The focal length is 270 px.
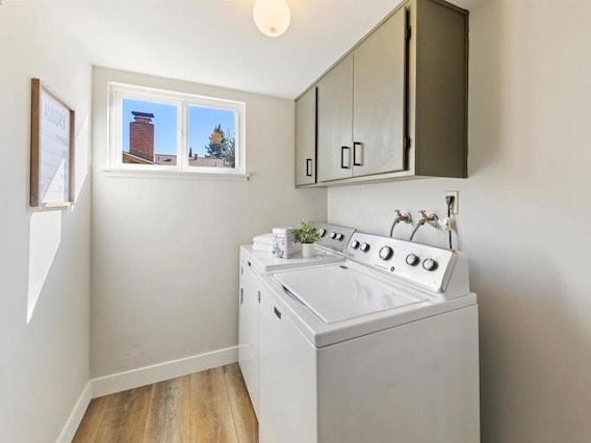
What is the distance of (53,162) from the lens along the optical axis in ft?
4.49

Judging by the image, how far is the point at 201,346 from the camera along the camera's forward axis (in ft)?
7.12

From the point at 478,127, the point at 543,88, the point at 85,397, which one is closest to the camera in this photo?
the point at 543,88

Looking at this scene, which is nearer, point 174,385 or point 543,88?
point 543,88

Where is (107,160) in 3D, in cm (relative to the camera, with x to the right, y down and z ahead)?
(-126, -41, 192)

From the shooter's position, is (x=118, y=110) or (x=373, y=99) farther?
(x=118, y=110)

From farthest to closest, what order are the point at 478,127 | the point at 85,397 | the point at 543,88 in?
the point at 85,397 → the point at 478,127 → the point at 543,88

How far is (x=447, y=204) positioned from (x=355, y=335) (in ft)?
2.96

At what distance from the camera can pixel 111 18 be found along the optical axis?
1.42 metres

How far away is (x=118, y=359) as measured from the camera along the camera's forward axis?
198 centimetres

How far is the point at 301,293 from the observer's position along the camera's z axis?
3.57 ft

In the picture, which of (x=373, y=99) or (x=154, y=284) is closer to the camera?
(x=373, y=99)

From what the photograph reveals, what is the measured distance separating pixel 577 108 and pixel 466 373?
1.03m

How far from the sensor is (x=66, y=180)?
1.50 m

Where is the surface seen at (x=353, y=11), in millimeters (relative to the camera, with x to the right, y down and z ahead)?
(281, -1008, 1297)

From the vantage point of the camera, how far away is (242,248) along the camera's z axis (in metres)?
2.11

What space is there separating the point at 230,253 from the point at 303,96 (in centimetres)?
141

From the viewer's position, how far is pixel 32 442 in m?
1.21

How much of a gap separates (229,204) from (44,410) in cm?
149

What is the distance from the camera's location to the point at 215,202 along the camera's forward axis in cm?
218

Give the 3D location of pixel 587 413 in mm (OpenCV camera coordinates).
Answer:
(1007, 662, 884)

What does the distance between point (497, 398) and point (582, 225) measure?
2.66ft

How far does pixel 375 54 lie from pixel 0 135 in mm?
1561
